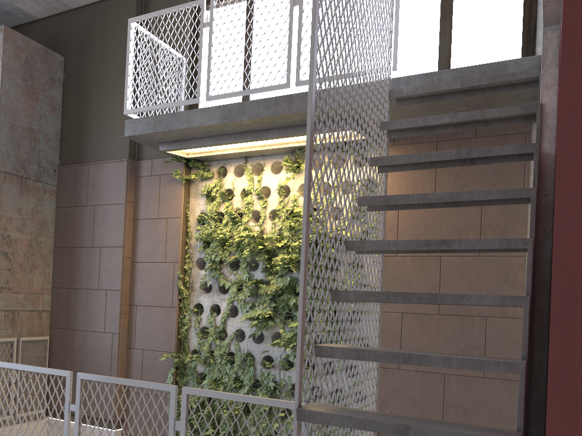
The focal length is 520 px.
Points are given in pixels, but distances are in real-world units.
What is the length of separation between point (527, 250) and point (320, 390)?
4.33 feet

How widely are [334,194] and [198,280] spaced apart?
3.24 metres

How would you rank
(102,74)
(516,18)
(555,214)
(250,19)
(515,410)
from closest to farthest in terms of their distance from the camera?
1. (555,214)
2. (515,410)
3. (516,18)
4. (250,19)
5. (102,74)

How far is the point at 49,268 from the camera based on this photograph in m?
6.44

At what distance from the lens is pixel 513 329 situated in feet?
13.5

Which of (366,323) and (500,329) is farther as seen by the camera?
(500,329)

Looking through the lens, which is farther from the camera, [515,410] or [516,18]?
[516,18]

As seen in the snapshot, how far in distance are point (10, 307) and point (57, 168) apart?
72.2 inches

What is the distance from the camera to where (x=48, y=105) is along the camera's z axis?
6657 mm

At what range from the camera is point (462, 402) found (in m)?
4.16

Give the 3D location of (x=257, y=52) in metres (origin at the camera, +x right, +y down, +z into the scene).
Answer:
(-0.36, -1.75, 5.93)

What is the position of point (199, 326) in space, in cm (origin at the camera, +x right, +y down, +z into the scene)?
(-102, 120, 567)

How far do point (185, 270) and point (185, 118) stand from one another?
1.77 metres

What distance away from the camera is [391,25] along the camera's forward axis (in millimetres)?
3949

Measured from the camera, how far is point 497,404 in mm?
4044

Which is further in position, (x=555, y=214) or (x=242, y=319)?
(x=242, y=319)

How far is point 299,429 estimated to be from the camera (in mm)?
2399

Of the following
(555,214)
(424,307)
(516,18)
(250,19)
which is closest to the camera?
(555,214)

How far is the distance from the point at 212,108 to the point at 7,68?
9.76 feet

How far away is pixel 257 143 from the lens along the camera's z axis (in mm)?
5219

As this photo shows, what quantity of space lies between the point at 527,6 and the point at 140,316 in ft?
16.0

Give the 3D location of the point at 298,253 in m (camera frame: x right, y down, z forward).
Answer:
(0.07, 0.35, 5.08)

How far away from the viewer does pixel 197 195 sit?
19.6 feet
